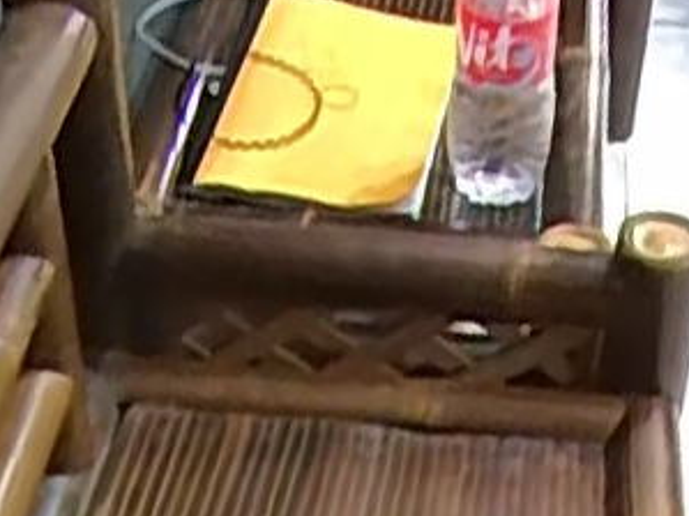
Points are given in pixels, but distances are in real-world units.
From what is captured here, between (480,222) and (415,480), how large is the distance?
0.292 meters

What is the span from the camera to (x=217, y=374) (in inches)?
49.99

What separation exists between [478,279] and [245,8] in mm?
530

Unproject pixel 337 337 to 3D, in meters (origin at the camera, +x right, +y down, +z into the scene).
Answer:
(-0.005, 0.066, 1.317)

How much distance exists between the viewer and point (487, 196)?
1.411m

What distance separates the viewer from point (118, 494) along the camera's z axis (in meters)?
1.170

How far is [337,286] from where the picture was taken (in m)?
1.274

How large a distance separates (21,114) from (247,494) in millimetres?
347

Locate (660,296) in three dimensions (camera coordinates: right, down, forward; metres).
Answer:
(0.241, 0.029, 1.200)

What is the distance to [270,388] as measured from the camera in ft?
4.107

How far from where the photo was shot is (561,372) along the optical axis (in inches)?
49.20

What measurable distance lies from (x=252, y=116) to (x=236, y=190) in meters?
0.095

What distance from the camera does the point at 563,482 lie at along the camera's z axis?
45.82 inches

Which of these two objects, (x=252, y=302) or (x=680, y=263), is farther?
(x=252, y=302)

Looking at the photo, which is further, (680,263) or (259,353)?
(259,353)

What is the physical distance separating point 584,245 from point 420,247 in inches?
5.18

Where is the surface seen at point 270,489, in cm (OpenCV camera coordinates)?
(-5.4, 17.3, 119.2)

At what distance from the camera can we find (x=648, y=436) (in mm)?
1179

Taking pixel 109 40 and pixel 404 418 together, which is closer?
pixel 109 40

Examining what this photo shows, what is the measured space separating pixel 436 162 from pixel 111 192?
307mm

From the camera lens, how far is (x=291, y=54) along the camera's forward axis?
62.31 inches
